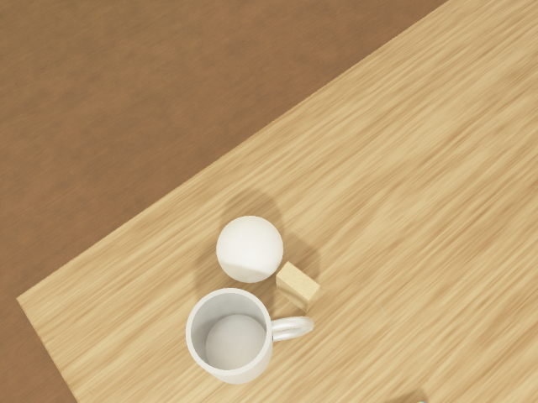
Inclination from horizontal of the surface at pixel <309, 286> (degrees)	0
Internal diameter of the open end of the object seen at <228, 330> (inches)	2.5
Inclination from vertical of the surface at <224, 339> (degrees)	90
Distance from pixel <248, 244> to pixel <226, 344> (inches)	4.2
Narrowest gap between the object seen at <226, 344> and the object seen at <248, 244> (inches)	0.9
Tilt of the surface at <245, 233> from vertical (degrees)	81
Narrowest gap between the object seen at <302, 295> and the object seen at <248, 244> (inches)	0.3
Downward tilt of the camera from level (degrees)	65
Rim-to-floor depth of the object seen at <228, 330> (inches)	3.4
